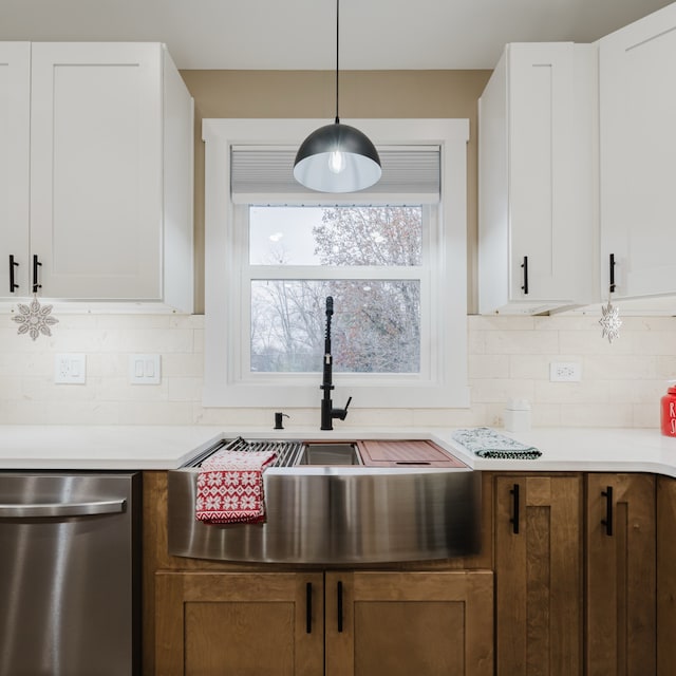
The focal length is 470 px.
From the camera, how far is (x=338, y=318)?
2.25 m

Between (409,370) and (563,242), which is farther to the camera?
(409,370)

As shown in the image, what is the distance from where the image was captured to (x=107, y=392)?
2137mm

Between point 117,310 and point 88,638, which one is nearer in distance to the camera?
point 88,638

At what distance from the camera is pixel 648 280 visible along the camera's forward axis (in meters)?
1.66

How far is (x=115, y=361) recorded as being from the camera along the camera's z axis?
2.14 meters

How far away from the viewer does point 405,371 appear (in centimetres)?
225

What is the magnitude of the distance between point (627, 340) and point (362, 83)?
1.68 metres

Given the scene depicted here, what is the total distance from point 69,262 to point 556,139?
190 centimetres

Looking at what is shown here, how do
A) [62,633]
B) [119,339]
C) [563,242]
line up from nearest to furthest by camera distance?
[62,633] < [563,242] < [119,339]

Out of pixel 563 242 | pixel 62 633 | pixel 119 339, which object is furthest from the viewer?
pixel 119 339

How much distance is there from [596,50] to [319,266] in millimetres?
1380

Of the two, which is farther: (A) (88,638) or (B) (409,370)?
(B) (409,370)

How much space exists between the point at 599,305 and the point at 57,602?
2152mm

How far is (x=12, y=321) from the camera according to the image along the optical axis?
7.03ft

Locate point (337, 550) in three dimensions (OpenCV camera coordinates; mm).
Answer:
(-2, 641, 1417)

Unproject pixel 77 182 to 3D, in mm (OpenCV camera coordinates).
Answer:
(-980, -586, 1771)

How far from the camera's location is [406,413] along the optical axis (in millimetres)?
2152

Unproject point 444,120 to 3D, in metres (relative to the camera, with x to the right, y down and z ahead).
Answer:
(0.49, -0.99, 2.15)

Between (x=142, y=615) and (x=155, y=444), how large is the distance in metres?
0.53

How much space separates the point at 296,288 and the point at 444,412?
2.96 ft

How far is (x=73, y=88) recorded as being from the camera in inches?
69.9

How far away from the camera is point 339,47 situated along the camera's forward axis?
2.04 meters
